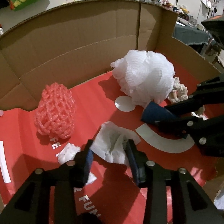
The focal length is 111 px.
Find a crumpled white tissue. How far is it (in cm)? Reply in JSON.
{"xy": [115, 144], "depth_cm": 11.7}
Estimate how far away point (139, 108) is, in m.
0.161
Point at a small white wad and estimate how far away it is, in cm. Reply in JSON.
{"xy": [67, 152], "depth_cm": 11.2}
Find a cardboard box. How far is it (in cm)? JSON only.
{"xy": [74, 43], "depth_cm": 12.3}
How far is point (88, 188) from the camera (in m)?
0.107
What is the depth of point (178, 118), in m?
0.111
